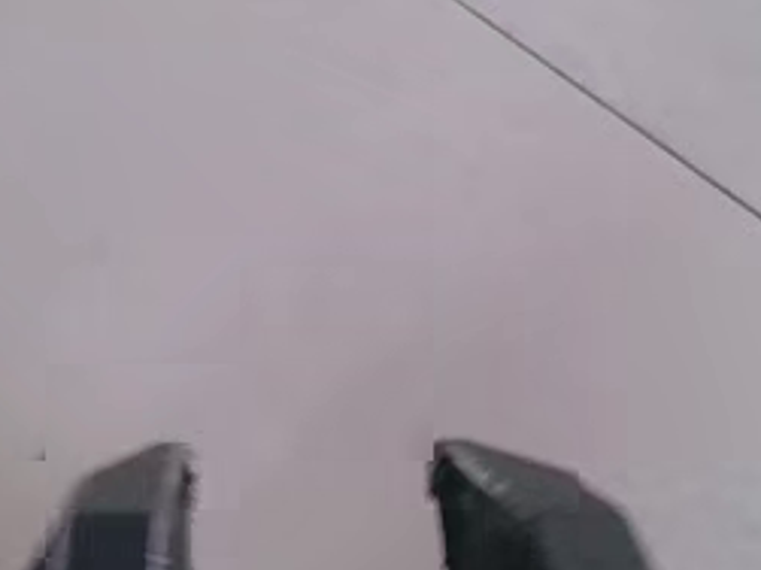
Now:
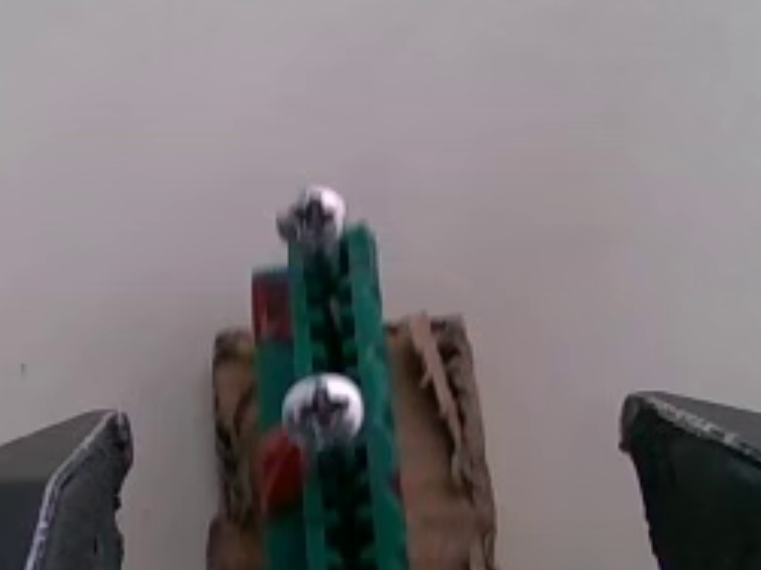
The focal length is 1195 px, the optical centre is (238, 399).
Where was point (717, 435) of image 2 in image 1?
on the gripper
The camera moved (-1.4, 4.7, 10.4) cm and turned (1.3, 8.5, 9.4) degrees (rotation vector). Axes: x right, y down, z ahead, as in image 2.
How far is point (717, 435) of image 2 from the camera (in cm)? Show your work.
Same point in image 1: it moves with the camera, so can't triangulate
Estimated depth ~ 8.3 cm
